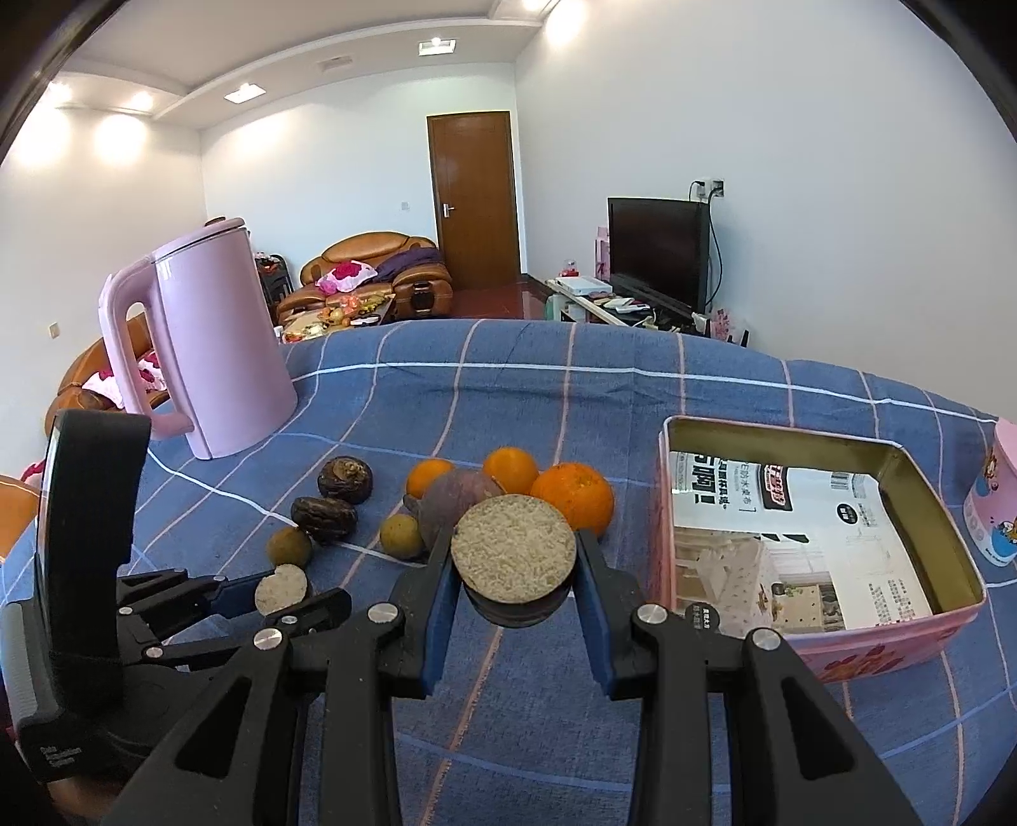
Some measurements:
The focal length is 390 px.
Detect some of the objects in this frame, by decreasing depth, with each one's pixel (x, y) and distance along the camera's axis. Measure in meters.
- brown wooden door: [472, 167], 3.403 m
- brown leather sofa: [422, 290], 2.987 m
- black television: [659, 248], 1.466 m
- pink electric kettle: [227, 377], 0.285 m
- dark brown dried date: [349, 479], 0.241 m
- orange fruit: [423, 474], 0.226 m
- orange fruit: [515, 469], 0.225 m
- dark brown dried date: [327, 521], 0.204 m
- small green fruit: [400, 538], 0.196 m
- orange fruit: [583, 495], 0.196 m
- purple round fruit: [454, 492], 0.184 m

